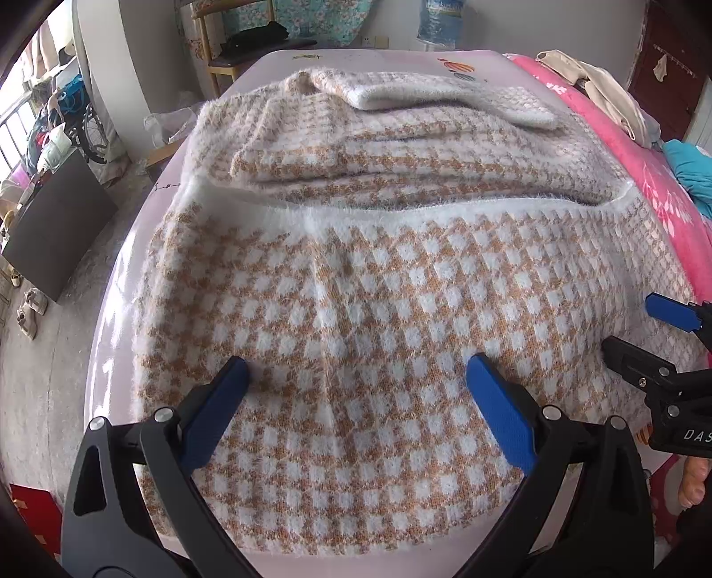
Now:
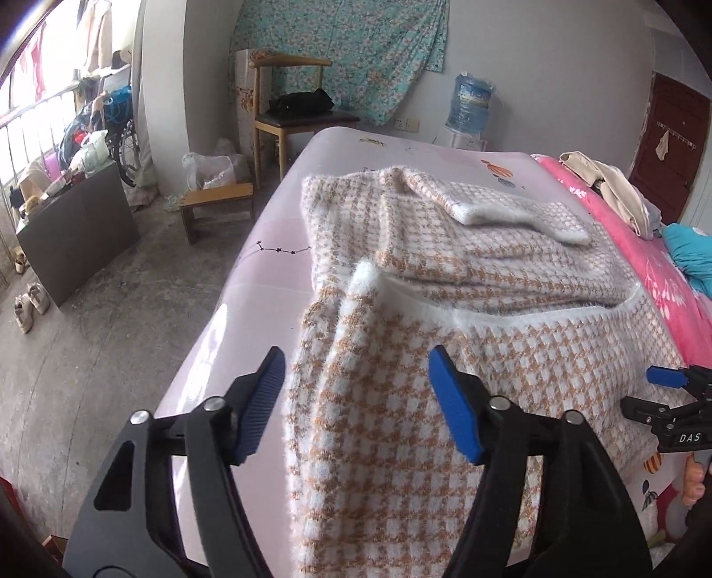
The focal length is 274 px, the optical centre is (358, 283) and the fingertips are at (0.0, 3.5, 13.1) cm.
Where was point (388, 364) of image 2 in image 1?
[217, 288]
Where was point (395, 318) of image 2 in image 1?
[231, 231]
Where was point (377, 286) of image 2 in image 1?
[197, 199]
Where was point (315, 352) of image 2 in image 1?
[151, 283]
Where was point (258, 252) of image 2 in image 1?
[154, 193]
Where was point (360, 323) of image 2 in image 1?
[175, 245]
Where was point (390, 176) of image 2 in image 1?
[294, 81]
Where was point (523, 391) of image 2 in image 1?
[411, 321]
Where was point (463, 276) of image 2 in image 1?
[331, 166]
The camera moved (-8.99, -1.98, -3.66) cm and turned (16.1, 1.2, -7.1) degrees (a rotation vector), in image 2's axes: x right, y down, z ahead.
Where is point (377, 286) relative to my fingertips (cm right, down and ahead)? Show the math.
In image 1: (197, 199)
Lens distortion: too large to triangulate
Depth: about 16.1 cm
Right of the camera = (x - centre x) * depth / focal length = (377 - 358) * 16.1 / 274 = 1.1 cm
Down from the camera = (y - centre y) * depth / focal length = (286 - 283) * 16.1 / 274 = 0.2 cm
From the fingertips = (right, down, depth) - fingertips = (1.1, 0.2, 16.1) - (0.0, 3.5, 13.1) = (1.1, -3.3, 3.0) cm
Between the fingers? no
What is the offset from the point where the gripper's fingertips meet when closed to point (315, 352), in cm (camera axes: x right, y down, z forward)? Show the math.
In image 1: (151, 283)
Lens distortion: too large to triangulate
Depth: about 14.6 cm
Right of the camera = (x - centre x) * depth / focal length = (315 - 358) * 14.6 / 274 = -2.3 cm
Down from the camera = (y - centre y) * depth / focal length = (352 - 283) * 14.6 / 274 = 3.7 cm
From the fingertips = (right, down, depth) - fingertips = (-2.3, 3.7, 14.6) - (0.0, 3.5, 13.1) = (-2.3, 0.2, 1.5) cm
Between the fingers? maybe
